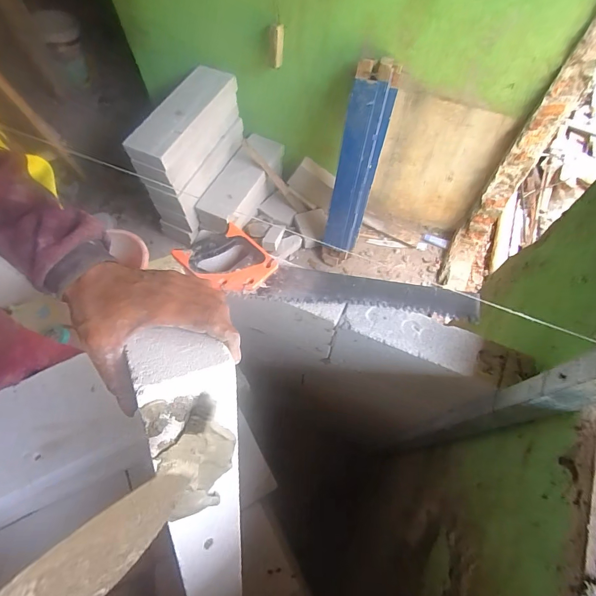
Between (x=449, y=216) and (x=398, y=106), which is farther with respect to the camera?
(x=449, y=216)

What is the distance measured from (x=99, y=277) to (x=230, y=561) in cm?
41.4

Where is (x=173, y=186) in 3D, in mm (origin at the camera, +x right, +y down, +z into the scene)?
(-596, -533, 1732)

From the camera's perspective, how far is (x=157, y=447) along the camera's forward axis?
0.291m

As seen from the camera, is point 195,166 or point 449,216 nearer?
point 195,166

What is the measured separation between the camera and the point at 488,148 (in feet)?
5.481

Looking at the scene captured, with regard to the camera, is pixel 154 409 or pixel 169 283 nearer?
pixel 154 409

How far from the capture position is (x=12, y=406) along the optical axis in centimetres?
70.0

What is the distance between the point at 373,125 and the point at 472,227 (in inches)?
32.64

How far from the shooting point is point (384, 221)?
2285 millimetres

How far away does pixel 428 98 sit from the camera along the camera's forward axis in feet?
5.306

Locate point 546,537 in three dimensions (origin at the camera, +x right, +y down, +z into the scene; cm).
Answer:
(27.1, 26.1, 39.4)

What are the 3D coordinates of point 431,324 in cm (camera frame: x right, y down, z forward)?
(21.4, 4.3, 58.0)

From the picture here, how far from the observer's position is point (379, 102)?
1.547 meters

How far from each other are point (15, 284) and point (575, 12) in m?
1.995

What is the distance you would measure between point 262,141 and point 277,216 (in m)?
0.438

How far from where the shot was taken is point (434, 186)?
6.599 feet

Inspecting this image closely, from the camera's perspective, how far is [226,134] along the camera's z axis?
1.933 metres

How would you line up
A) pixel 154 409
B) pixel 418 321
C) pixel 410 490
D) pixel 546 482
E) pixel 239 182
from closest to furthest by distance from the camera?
pixel 154 409 < pixel 546 482 < pixel 418 321 < pixel 410 490 < pixel 239 182

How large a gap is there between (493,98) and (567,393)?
1.585 meters

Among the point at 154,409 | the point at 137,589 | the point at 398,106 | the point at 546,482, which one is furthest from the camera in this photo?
the point at 398,106

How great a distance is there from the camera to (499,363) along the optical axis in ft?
1.826

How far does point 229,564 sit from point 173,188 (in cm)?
162.3
